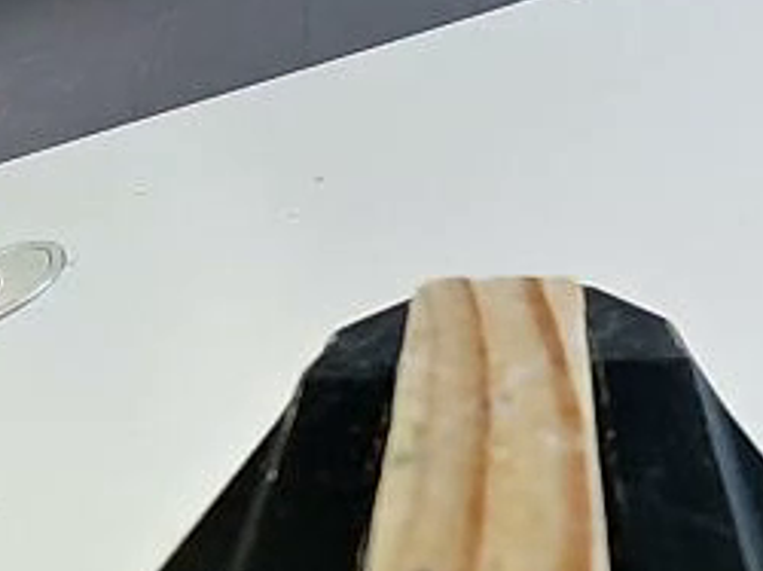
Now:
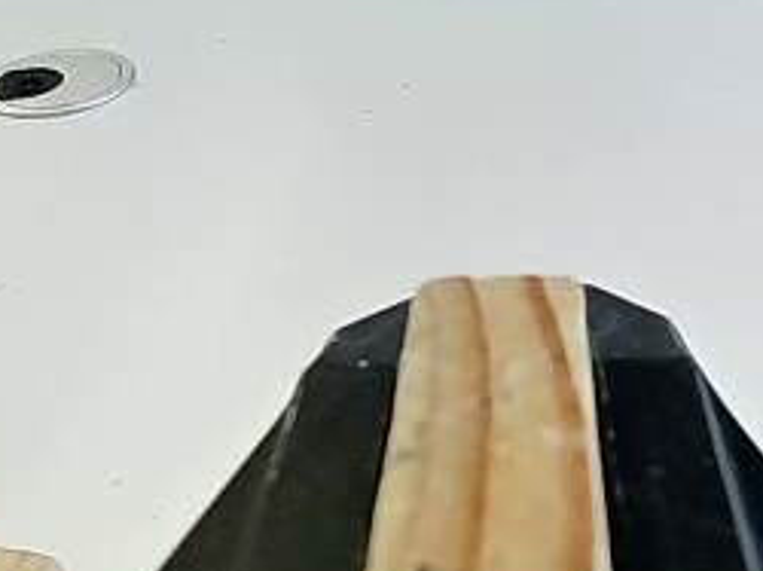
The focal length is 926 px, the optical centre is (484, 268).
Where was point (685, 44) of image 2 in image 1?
[571, 53]
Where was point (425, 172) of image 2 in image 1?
[365, 255]
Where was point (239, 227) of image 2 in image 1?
[205, 367]
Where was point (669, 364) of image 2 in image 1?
on the gripper
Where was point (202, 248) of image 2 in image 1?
[176, 399]
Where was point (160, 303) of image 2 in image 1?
[150, 466]
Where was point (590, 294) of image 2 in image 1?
on the gripper
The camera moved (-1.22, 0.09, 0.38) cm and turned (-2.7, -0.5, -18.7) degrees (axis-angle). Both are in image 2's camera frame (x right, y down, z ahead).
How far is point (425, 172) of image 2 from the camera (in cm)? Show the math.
Match in image 1: (365, 255)
Lens distortion: small
Corrected for the turn = (365, 255) rotated by (2.7, 0.5, 18.7) degrees = (390, 176)
Disparity in x = 390 - 425 = -35 px
Pixels from centre = 390 - 484 = -94 px
Depth = (focal length × move right - pixels from centre × move ahead) / disparity = (926 × (-1.22) - (-94) × 0.38) / (-35) = (-1129.72 - (-35.72)) / (-35) = -1094 / (-35) = 31.3 cm
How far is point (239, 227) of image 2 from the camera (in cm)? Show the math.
Match in image 1: (205, 367)
Lens distortion: small
Corrected for the turn = (205, 367) rotated by (2.7, 0.5, 18.7) degrees = (204, 231)
Disparity in x = 204 - 239 = -35 px
Pixels from centre = 204 - 484 = -280 px
Depth = (focal length × move right - pixels from centre × move ahead) / disparity = (926 × (-1.22) - (-280) × 0.38) / (-35) = (-1129.72 - (-106.4)) / (-35) = -1023.32 / (-35) = 29.2 cm
